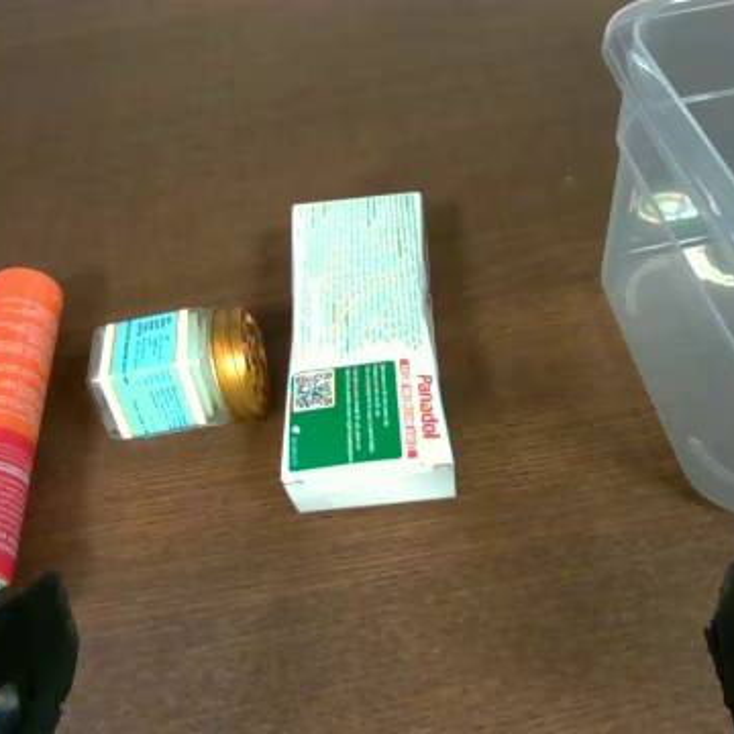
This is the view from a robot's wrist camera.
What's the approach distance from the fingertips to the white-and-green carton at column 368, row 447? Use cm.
9.7 centimetres ahead.

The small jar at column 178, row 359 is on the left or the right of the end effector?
Left!

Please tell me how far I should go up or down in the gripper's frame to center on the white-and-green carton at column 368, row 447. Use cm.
It's 3.6 centimetres down in the gripper's frame.

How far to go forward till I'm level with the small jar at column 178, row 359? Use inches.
About 4.8 inches, forward only.

